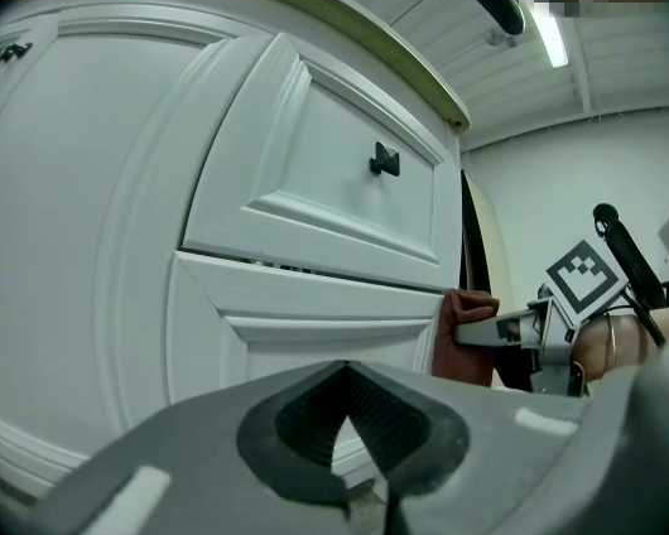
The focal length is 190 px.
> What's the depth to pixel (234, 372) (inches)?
Around 4.3 in.
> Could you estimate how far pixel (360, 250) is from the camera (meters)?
Around 0.159 m.
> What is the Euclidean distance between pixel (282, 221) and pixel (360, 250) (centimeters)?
Around 6.9 cm.
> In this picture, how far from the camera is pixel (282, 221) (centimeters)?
Around 12.5 cm.
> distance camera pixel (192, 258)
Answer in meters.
Around 0.096 m.
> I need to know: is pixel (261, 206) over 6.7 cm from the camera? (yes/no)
Yes.
